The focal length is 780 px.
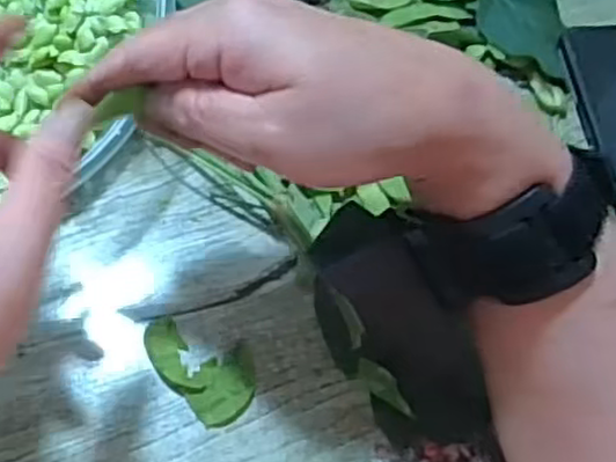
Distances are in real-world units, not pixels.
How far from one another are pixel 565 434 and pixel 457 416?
2.83 inches

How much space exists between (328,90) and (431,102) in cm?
3.2

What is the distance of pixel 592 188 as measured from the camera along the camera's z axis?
28.5 cm

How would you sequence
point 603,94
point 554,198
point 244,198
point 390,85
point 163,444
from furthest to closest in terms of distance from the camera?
1. point 603,94
2. point 244,198
3. point 163,444
4. point 554,198
5. point 390,85

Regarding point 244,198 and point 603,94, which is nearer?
point 244,198

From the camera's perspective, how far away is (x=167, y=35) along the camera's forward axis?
25.5cm

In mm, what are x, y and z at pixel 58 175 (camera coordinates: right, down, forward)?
(-82, -18, 249)

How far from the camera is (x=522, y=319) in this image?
30.5 centimetres

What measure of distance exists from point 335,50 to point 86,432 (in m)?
0.217

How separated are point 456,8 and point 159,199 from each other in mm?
217

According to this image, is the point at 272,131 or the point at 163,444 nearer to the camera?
the point at 272,131

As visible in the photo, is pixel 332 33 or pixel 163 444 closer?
pixel 332 33

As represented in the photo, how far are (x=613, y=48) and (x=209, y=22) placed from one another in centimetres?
31.7

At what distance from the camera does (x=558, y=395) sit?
310 mm

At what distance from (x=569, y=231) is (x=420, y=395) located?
132mm

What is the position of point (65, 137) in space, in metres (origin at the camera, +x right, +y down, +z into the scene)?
(-0.081, -0.031, 0.252)

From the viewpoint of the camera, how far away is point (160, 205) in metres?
0.412

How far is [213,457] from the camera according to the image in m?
0.363

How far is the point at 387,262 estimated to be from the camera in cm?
31.3

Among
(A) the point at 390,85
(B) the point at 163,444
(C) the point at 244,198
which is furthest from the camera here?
(C) the point at 244,198

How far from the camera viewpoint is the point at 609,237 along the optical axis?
29.4cm

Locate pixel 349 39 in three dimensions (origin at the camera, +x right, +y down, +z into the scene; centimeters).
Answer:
(1.3, -6.0, 24.7)

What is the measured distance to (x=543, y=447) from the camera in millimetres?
326
